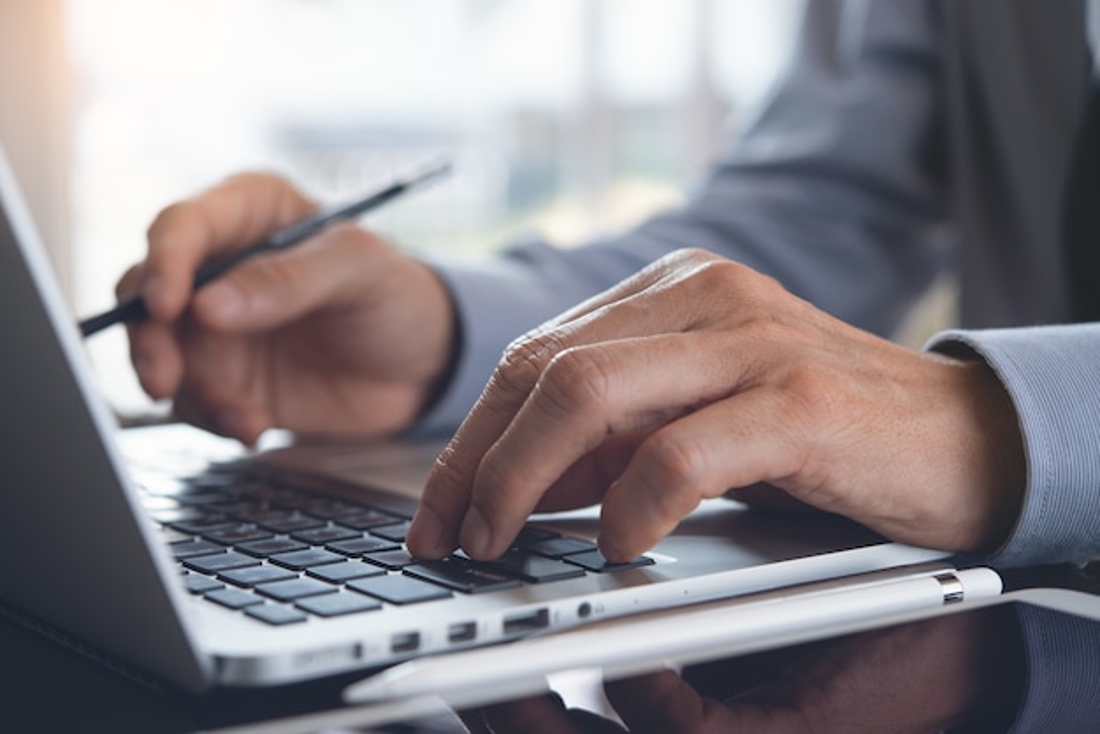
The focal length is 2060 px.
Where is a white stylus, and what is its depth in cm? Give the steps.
Position in the image: (672, 636)
Edges: (345, 694), (998, 578)
Apparent span = sqrt((998 - 345)**2 + (694 - 578)**2) = 663 px
Real span ~ 14.1 cm
Distance from the camera = focal length * real span / apparent span = 2060 * 14.1 / 663 = 43.8 cm
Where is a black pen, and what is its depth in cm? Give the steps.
Position in the image: (271, 243)
Edges: (81, 331), (447, 165)
Apparent span = sqrt((447 - 81)**2 + (331 - 165)**2) = 402 px
Real span ~ 14.6 cm
Distance from the camera = focal length * real span / apparent span = 2060 * 14.6 / 402 = 74.8 cm
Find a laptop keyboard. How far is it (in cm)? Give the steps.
Position in the image: (331, 550)
Edges: (166, 532), (647, 564)
Apparent span = sqrt((647 - 166)**2 + (564 - 532)**2) = 482 px
Real span ~ 11.5 cm
Distance from the camera = focal length * real span / apparent span = 2060 * 11.5 / 482 = 49.1 cm
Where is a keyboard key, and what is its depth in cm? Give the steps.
Position in the image: (461, 575)
Edges: (406, 568), (519, 583)
Apparent span = sqrt((519 - 406)**2 + (583 - 568)**2) = 114 px
Real span ~ 2.6 cm
Distance from the camera = focal length * real span / apparent span = 2060 * 2.6 / 114 = 47.0 cm
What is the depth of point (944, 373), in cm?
54.1
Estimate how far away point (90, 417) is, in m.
0.41
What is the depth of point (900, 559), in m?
0.50
